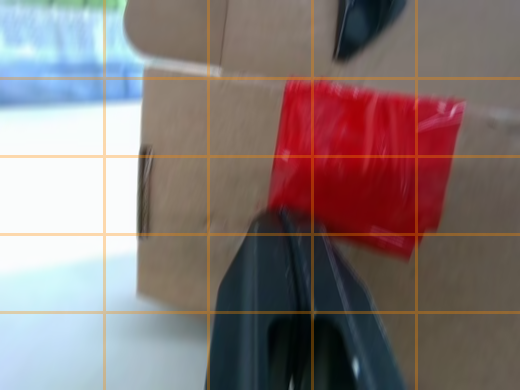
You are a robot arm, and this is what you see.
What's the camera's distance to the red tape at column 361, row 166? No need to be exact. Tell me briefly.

I'd estimate 9 cm.

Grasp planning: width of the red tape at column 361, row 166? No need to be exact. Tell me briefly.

That'd be about 5 cm.

